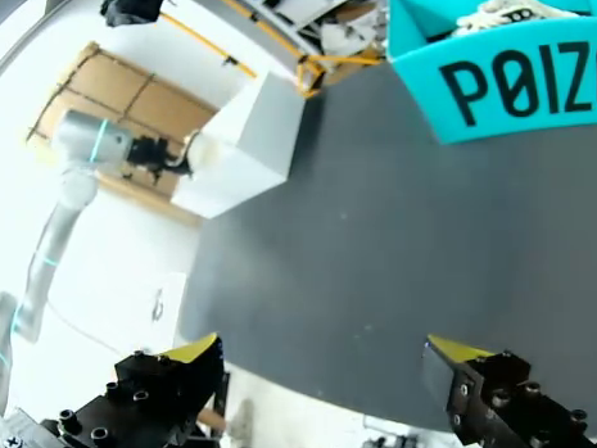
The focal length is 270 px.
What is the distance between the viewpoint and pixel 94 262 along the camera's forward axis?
3.968ft

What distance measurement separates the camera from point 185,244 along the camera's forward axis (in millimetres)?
1601

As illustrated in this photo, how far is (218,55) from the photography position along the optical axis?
6.138ft

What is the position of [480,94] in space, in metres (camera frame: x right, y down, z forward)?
(0.199, -0.152, 0.231)

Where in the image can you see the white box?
[247, 146]

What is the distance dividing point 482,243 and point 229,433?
171.1 centimetres

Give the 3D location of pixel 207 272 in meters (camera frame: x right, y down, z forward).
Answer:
(-0.251, 0.129, 0.708)

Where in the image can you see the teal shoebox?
[542,71]

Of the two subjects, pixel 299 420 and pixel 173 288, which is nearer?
pixel 299 420

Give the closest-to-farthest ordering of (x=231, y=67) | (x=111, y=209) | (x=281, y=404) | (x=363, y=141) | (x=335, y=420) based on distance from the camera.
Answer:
(x=363, y=141) < (x=335, y=420) < (x=281, y=404) < (x=111, y=209) < (x=231, y=67)

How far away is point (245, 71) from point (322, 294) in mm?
1564

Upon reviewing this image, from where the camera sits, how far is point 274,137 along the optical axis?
59.4 cm

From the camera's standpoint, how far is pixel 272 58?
1.996 m

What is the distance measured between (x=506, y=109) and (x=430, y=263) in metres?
0.214

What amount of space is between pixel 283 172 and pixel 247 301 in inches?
11.07

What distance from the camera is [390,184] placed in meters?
0.378

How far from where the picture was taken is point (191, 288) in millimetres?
753

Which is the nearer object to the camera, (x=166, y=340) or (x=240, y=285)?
(x=240, y=285)

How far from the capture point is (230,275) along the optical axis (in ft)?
2.000
